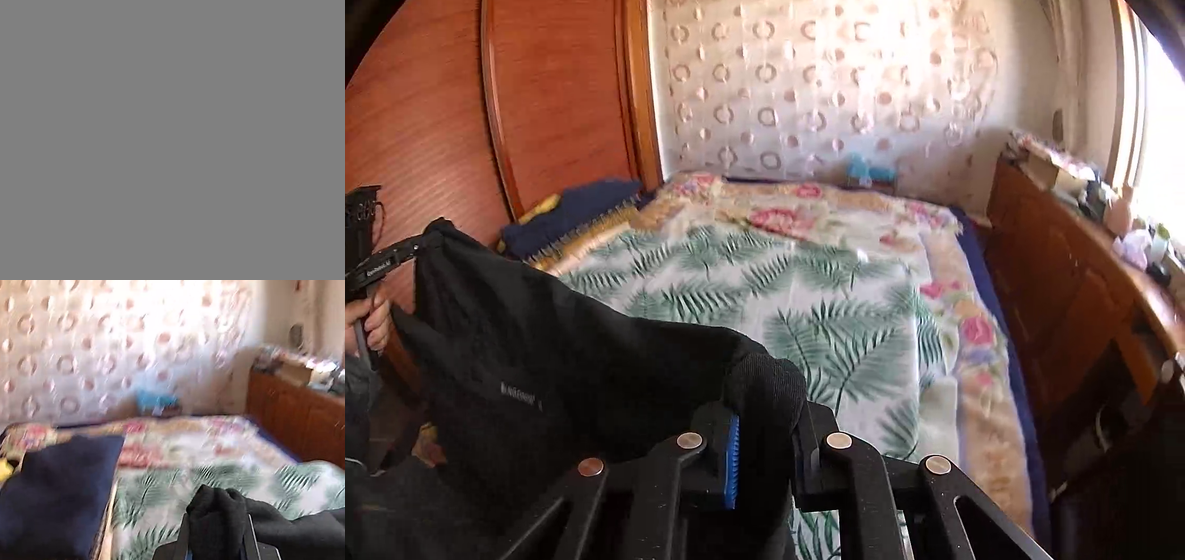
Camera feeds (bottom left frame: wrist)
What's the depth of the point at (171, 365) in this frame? about 7.2 feet
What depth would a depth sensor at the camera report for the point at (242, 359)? about 7.6 feet
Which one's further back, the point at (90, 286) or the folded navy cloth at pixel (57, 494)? the point at (90, 286)
